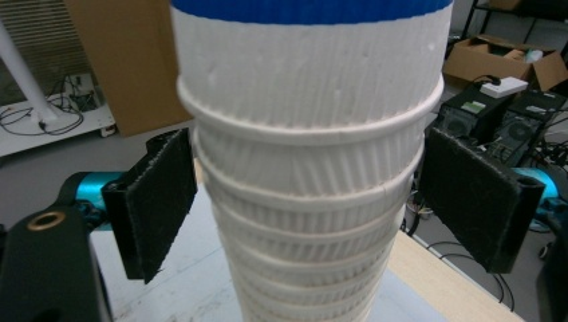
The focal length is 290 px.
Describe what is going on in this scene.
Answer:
A white, ribbed, cup-like object with a blue band near the top is between the two black pads of a gripper. Below it is a pale surface with a light wooden edge. Behind it are a grey floor, brown cardboard, dark electronic equipment and loose cables.
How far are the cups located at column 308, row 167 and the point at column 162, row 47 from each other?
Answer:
1.698 m
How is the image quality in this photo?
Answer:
The scene is lit well enough to see clearly, though the image is a little soft and grainy.
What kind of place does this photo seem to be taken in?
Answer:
It looks like an indoor workspace or lab, with cables, equipment and cardboard in the background.
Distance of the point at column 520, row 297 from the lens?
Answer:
1.099 m
